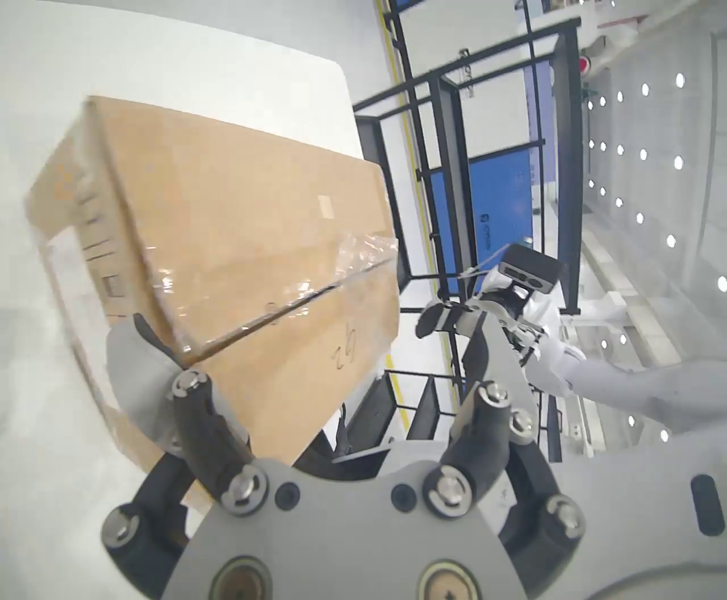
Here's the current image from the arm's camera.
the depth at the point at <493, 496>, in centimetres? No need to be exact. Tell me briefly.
The point at <493, 496> lies at roughly 38 centimetres from the camera.
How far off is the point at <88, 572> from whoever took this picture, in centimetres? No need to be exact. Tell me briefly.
The distance between the lens and the point at <88, 572> is 20 centimetres.
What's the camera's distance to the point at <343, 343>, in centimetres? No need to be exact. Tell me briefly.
Seen from the camera, the point at <343, 343> lies at a depth of 26 centimetres.
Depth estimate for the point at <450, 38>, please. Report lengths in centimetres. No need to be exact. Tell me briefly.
The distance between the lens and the point at <450, 38> is 216 centimetres.
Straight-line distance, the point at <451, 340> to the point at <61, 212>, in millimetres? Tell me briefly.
Going straight from the point at <451, 340> to the point at <61, 212> covers 3472 millimetres.
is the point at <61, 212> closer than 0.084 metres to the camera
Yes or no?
No
